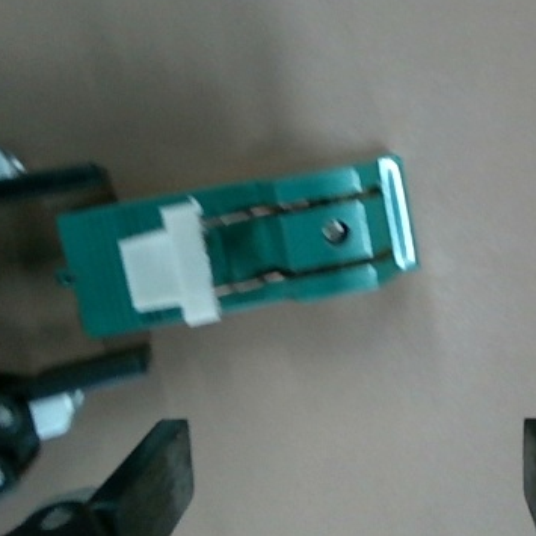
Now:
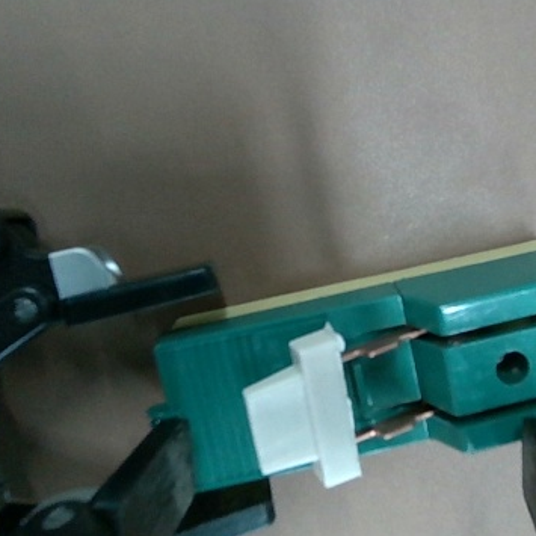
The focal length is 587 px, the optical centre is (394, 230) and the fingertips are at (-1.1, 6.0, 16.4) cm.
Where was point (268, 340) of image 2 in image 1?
[147, 213]
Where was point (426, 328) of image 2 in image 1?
[272, 204]
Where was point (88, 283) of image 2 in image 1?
out of view
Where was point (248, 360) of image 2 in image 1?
[131, 230]
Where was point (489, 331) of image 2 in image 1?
[320, 205]
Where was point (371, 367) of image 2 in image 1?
[231, 237]
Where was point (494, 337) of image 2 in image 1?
[323, 210]
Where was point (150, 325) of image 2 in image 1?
[54, 213]
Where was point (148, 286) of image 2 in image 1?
[44, 177]
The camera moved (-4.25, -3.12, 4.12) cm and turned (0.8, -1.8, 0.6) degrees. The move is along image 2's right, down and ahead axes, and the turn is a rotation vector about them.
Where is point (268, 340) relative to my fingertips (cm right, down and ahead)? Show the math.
Same point in image 1: (147, 213)
Lens distortion: small
With the camera's turn undone = (147, 213) rotated by (-0.8, 1.8, -0.6) degrees = (168, 224)
Shift in y = 224 - 340 = -116 px
Pixels from centre = 224 - 230 = -6 px
Depth = (focal length * move down - pixels from centre * move ahead) / shift = (587 * (-3.12) - (-6) * 4.12) / (-116) = (-1831.44 - (-24.72)) / (-116) = -1806.72 / (-116) = 15.6 cm
Right of the camera = (x - centre x) * depth / focal length = (268 - 394) * 15.6 / 587 = -3.3 cm
Down from the camera = (y - centre y) * depth / focal length = (340 - 230) * 15.6 / 587 = 2.9 cm
Offset = (right, down, depth) - fingertips = (-3.3, 2.9, 15.6) - (-1.1, 6.0, 16.4) = (-2.2, -3.1, -0.8) cm
Is that point where the fingertips would close? no
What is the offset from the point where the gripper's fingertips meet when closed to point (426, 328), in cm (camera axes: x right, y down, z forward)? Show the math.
Same point in image 1: (272, 204)
Lens distortion: small
With the camera's turn undone = (272, 204) rotated by (-0.8, 1.8, -0.6) degrees = (291, 214)
Shift in x = 291 - 426 = -135 px
Pixels from centre = 291 - 394 = -103 px
Depth = (focal length * move right - pixels from centre * move ahead) / shift = (587 * (-4.25) - (-103) * 4.12) / (-135) = (-2494.75 - (-424.36)) / (-135) = -2070.39 / (-135) = 15.3 cm
Right of the camera = (x - centre x) * depth / focal length = (426 - 394) * 15.3 / 587 = 0.8 cm
Down from the camera = (y - centre y) * depth / focal length = (328 - 230) * 15.3 / 587 = 2.6 cm
Offset = (right, down, depth) - fingertips = (0.8, 2.6, 15.3) - (-1.1, 6.0, 16.4) = (1.9, -3.4, -1.1) cm
Is that point where the fingertips would close? no
